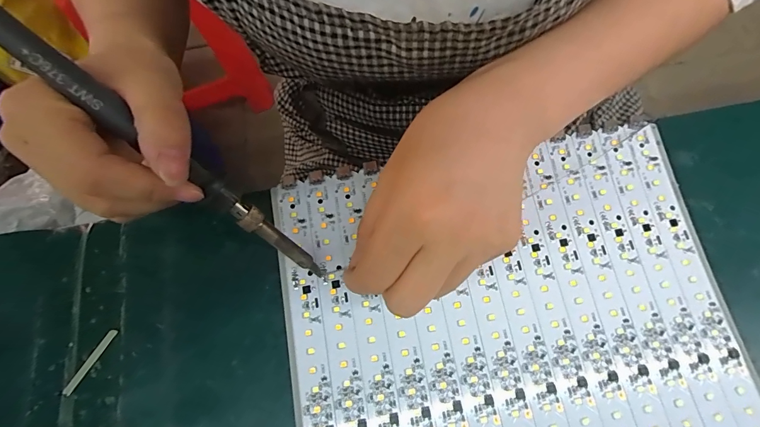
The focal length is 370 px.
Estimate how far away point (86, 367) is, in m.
0.210
